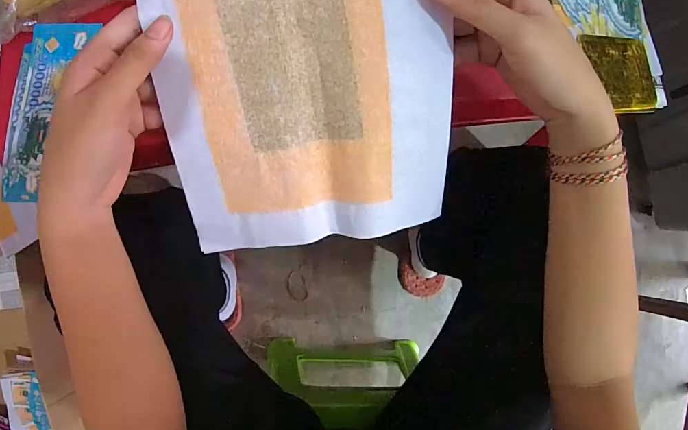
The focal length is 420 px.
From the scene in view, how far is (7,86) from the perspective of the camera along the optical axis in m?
0.268

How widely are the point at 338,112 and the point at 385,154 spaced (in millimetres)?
40

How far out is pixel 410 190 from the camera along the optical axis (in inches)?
11.36

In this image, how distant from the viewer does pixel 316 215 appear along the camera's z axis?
290 mm

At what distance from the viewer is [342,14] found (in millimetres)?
223

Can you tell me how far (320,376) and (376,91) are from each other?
643mm

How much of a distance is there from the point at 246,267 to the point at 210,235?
19.22 inches

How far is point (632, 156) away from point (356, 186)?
2.805 feet

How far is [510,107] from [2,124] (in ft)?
1.453

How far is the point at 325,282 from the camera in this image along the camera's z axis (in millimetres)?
784

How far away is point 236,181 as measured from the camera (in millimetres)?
268

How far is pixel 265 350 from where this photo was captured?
2.463 feet

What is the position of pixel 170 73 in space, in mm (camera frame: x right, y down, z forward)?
(-98, -84, 222)

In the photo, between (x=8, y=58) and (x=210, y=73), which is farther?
(x=8, y=58)

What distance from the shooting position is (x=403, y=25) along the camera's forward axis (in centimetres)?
22.8

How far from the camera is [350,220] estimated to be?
0.292 m

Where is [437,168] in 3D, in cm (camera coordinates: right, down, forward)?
(6.5, -3.2, 28.7)

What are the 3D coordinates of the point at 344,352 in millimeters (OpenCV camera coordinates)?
(6, 262, 782)

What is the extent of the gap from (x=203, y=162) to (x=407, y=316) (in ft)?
1.964
